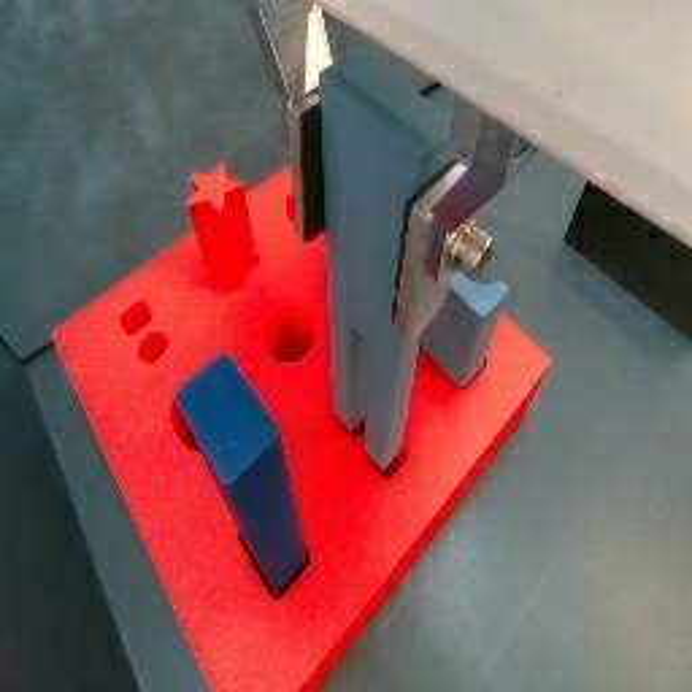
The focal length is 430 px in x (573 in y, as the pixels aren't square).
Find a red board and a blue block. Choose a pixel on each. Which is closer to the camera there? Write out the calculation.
Red board: pixel (363, 531), depth: about 21.6 cm
Blue block: pixel (231, 425), depth: about 13.0 cm
Depths: 13.0 < 21.6
Closer: blue block
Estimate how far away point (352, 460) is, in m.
0.23
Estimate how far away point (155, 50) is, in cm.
35.5
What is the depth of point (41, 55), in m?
0.32
